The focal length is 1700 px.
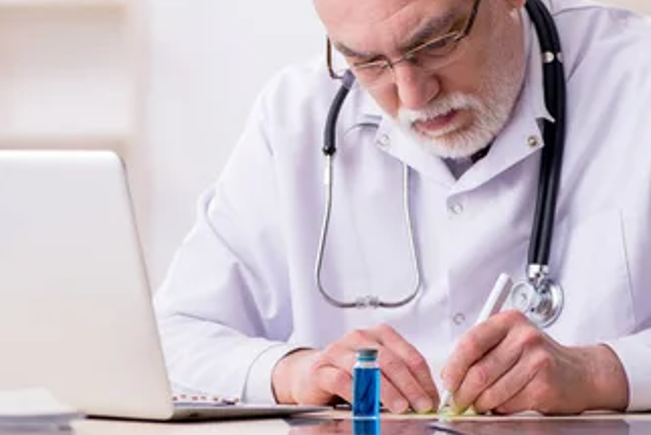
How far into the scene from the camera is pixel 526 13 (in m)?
2.28

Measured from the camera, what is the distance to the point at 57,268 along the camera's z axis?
1527 mm

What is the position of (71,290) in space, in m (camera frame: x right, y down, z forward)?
(-0.23, 0.07, 1.53)

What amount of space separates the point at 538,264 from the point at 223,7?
3.02 meters

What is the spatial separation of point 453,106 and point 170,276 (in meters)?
0.47

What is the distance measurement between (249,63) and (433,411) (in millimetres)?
3266

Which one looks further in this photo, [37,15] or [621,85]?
[37,15]

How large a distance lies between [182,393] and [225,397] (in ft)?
0.27

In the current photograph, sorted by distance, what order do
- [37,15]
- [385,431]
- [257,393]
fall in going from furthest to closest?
[37,15]
[257,393]
[385,431]

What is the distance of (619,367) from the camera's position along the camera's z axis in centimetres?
182

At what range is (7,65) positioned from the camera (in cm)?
495

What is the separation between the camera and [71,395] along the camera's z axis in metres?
1.60

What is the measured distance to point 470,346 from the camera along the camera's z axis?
1.69m

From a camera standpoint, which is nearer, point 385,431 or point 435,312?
point 385,431

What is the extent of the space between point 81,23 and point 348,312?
2917mm

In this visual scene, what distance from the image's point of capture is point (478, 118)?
210cm

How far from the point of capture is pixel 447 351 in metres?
2.16

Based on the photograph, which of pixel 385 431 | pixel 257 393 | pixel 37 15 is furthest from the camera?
pixel 37 15

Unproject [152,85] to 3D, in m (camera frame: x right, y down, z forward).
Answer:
(-0.51, -0.39, 4.98)

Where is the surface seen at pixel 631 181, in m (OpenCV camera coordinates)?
(0.38, -0.05, 2.11)

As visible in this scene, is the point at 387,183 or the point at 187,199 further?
the point at 187,199

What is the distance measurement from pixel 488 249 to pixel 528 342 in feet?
1.45

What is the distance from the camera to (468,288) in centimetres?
216
